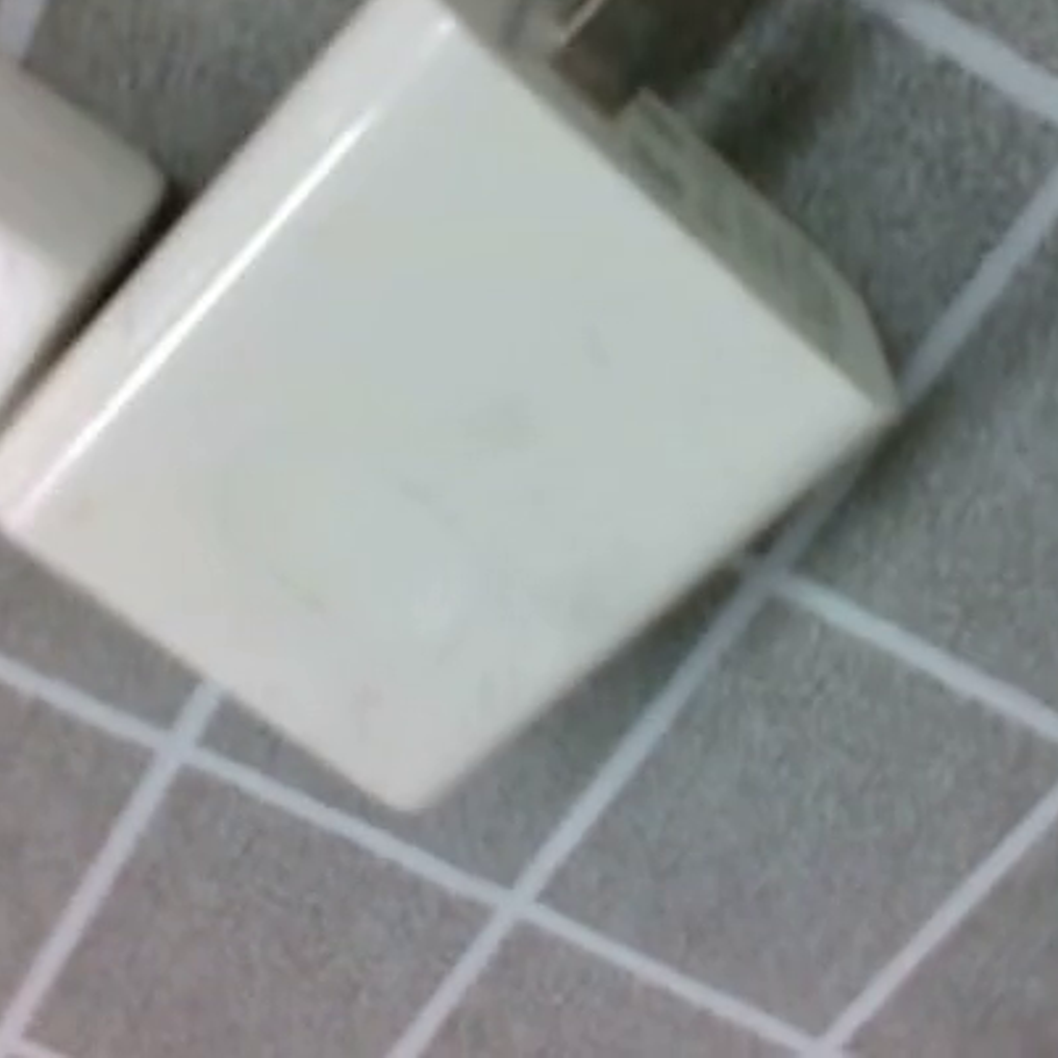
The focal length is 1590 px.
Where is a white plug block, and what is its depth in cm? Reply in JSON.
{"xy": [472, 367], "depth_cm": 11.0}
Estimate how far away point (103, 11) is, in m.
0.128
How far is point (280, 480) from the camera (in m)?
0.115
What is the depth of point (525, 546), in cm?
11.7
